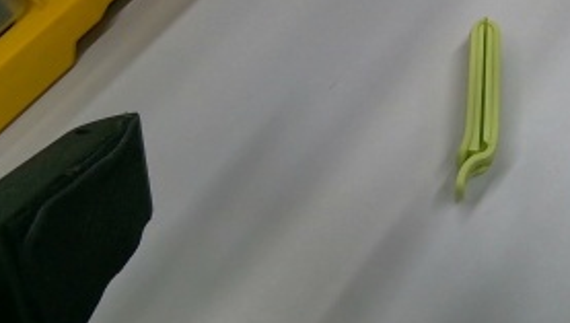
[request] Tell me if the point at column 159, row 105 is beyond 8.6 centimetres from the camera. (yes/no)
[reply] yes
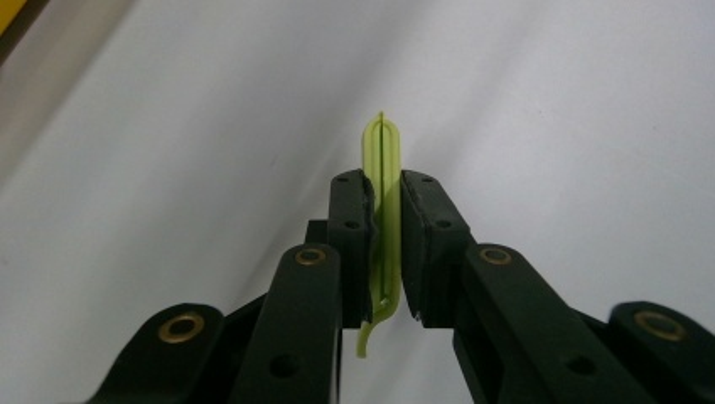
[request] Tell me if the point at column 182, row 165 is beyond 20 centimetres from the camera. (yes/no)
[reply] no
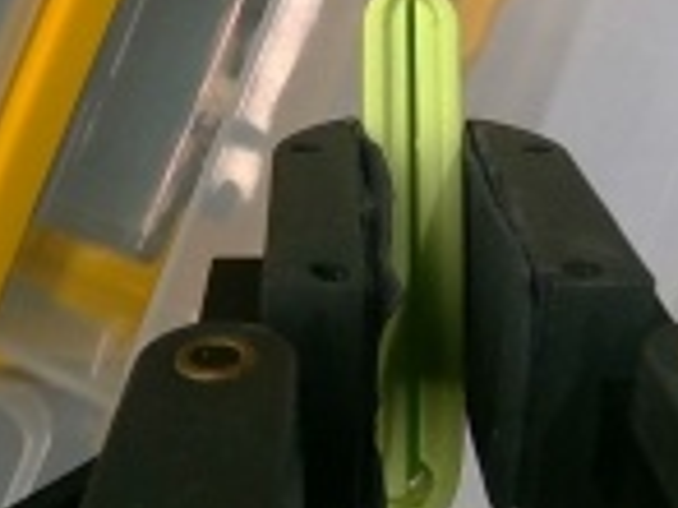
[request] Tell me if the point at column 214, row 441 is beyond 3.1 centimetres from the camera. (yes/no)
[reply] yes
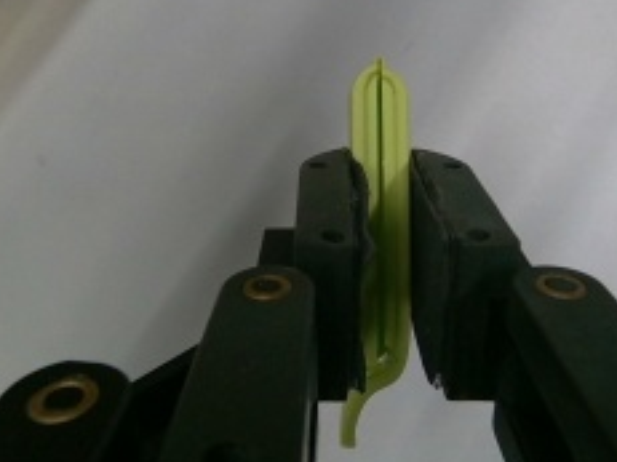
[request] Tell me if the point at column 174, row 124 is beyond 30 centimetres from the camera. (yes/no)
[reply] no
